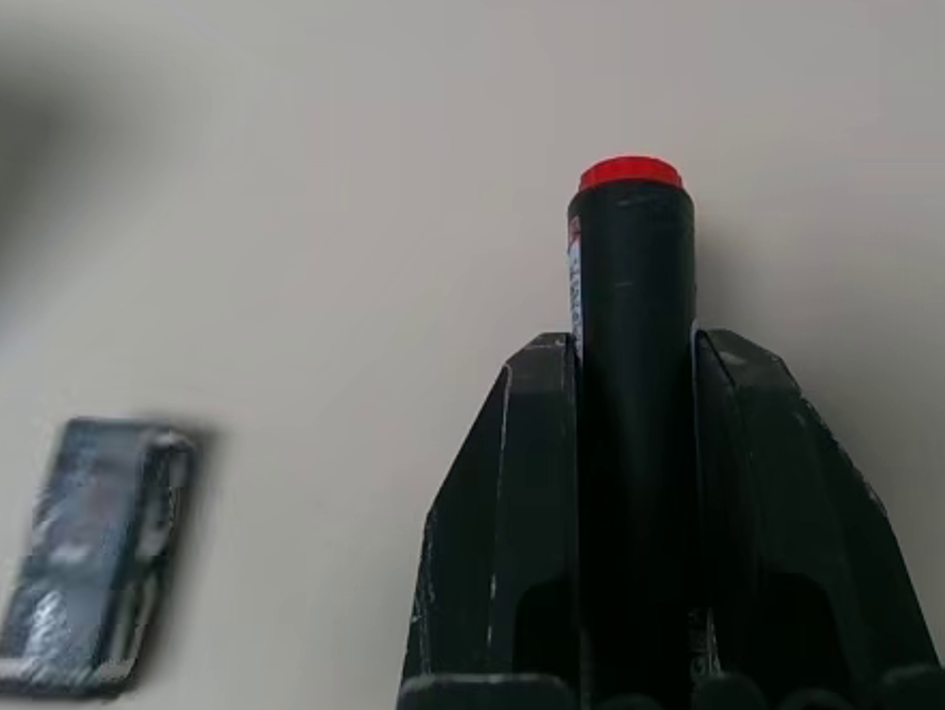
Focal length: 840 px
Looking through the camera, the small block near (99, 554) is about 0.131m away.
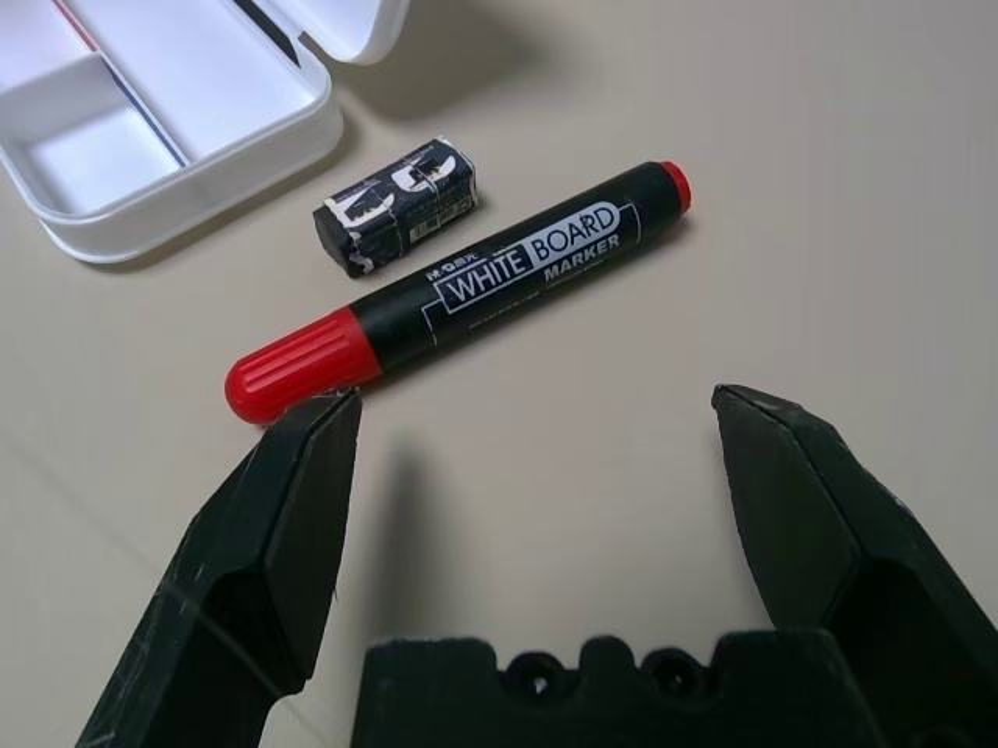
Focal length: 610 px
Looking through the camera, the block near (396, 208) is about 0.154m away.
